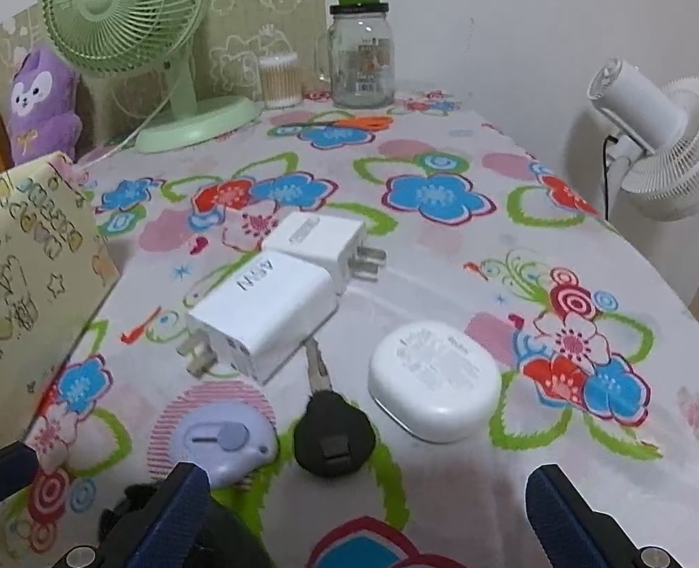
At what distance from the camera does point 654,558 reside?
54mm

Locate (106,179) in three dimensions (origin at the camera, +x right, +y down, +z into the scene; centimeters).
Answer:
(-28.0, -13.1, 42.8)

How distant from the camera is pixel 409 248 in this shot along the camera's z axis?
25.2 centimetres

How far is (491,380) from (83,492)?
0.577 feet

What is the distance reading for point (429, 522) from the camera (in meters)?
0.125

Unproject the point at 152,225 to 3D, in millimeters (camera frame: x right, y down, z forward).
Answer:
(-156, -51, 311)

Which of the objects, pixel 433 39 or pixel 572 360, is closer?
pixel 572 360

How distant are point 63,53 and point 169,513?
53.3 centimetres

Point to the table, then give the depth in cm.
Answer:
(681, 480), 12.0 cm

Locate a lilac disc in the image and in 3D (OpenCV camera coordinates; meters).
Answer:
(229, 441), at (-0.045, 0.057, 0.145)

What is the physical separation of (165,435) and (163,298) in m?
0.099

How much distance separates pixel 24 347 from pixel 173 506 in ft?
0.488

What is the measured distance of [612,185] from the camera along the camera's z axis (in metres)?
0.603

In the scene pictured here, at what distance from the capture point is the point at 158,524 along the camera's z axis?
0.076 m

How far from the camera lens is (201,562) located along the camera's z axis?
9.4 centimetres

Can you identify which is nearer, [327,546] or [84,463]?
[327,546]

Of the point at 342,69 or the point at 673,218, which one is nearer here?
the point at 342,69

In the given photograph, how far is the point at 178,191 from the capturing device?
0.357m

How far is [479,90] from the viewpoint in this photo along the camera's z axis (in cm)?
64.8
